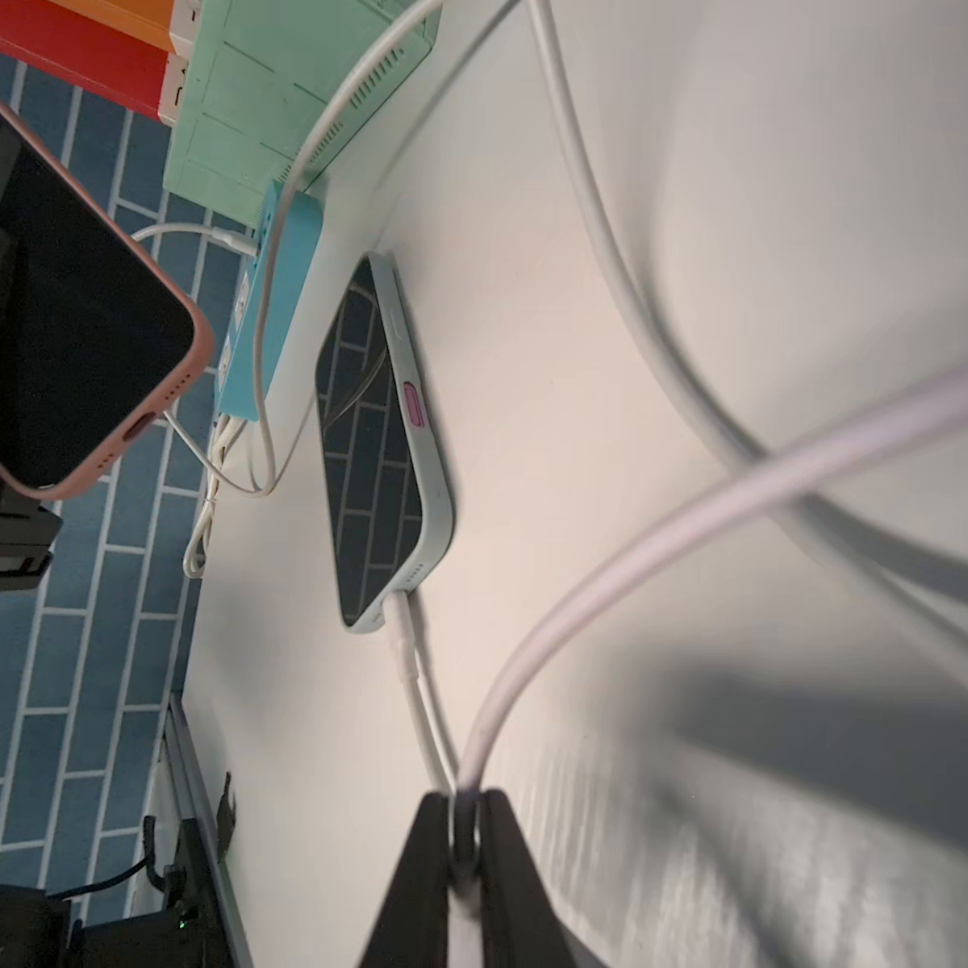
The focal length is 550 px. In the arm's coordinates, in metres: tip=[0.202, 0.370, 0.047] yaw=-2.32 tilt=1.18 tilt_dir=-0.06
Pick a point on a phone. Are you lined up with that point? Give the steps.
Phone: at (381, 435)
Where the gripper would land if lowered straight down: (589, 797)
Gap right in the image ≈ -0.078 m
Gap up in the image ≈ 0.103 m
Image right, in the arm's axes = (cos(yaw), sin(yaw)) = (cos(-2.32), sin(-2.32)) = (-0.681, -0.732)
Image up, in the arm's axes = (-sin(yaw), cos(yaw)) = (0.732, -0.681)
Move = gap right × image right + gap up × image up = -0.078 × (-0.681, -0.732) + 0.103 × (0.732, -0.681) = (0.129, -0.013) m
Goal = tip + move = (0.202, 0.370) + (0.129, -0.013) = (0.331, 0.357) m
Length of the move = √(0.129² + (-0.013)²) = 0.130 m
Lined up (within 0.02 m)? 0.130 ≥ 0.02, so no
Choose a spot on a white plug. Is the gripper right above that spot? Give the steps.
White plug: at (402, 630)
Where the gripper would land if lowered straight down: (589, 797)
Gap right in the image ≈ -0.070 m
Gap up in the image ≈ 0.037 m
Image right, in the arm's axes = (cos(yaw), sin(yaw)) = (cos(-2.32), sin(-2.32)) = (-0.681, -0.732)
Image up, in the arm's axes = (-sin(yaw), cos(yaw)) = (0.732, -0.681)
Move = gap right × image right + gap up × image up = -0.070 × (-0.681, -0.732) + 0.037 × (0.732, -0.681) = (0.075, 0.026) m
Goal = tip + move = (0.202, 0.370) + (0.075, 0.026) = (0.277, 0.396) m
Length of the move = √(0.075² + 0.026²) = 0.079 m
Lined up (within 0.02 m)? 0.079 ≥ 0.02, so no
